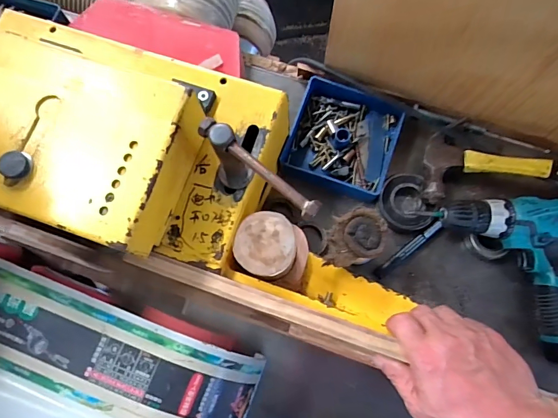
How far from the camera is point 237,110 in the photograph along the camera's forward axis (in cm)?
43.2

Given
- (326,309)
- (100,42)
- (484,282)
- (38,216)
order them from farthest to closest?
1. (484,282)
2. (100,42)
3. (326,309)
4. (38,216)

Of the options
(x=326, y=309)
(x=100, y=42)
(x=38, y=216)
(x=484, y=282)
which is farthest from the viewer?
(x=484, y=282)

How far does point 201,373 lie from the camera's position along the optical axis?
365 mm

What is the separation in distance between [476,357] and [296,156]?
1.087ft

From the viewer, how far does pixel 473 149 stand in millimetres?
559

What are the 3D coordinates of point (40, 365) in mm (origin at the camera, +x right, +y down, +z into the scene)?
(-210, 138, 355)

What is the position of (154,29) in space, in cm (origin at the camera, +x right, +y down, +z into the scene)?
(-15.5, -22.3, 50.0)

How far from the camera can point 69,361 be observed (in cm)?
35.4

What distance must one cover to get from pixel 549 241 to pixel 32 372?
56.2 cm

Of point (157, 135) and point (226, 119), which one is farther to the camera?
point (226, 119)

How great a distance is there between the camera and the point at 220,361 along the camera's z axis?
1.233ft

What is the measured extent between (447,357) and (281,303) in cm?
15.1

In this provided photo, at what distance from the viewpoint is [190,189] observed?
411 millimetres

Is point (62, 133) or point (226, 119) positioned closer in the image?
point (62, 133)

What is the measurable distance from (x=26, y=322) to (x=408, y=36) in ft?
1.618

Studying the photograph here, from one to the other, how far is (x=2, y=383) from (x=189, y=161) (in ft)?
0.825

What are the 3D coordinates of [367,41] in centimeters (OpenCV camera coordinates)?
(10.7, -20.3, 48.8)

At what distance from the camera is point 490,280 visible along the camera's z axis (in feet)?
1.709

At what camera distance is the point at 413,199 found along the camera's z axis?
0.547 meters

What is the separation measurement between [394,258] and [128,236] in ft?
1.104

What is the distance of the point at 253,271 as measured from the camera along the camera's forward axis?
397mm

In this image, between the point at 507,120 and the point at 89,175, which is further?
the point at 507,120
